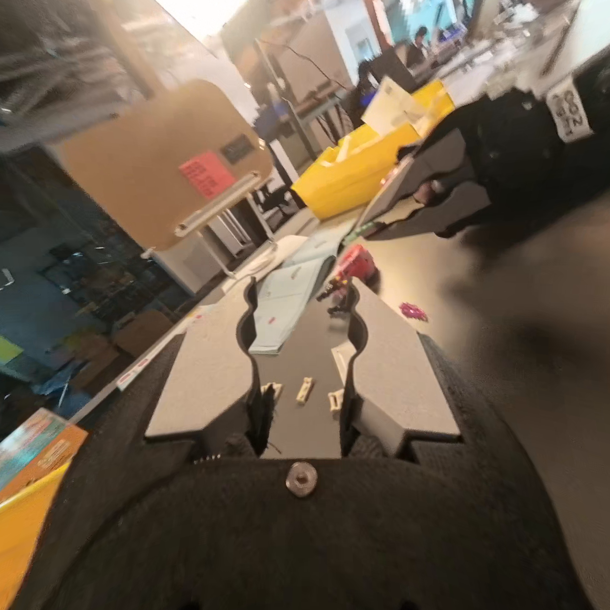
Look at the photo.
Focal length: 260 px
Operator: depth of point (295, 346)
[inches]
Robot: That's 11.5 in.
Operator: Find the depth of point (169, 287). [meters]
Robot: 3.999 m from the camera.
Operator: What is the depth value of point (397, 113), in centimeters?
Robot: It's roughly 53.1 cm from the lens.
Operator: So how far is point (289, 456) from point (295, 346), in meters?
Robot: My estimate is 0.120 m.
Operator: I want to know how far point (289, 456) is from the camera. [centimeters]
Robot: About 19.1 cm from the camera.
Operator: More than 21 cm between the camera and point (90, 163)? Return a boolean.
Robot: true
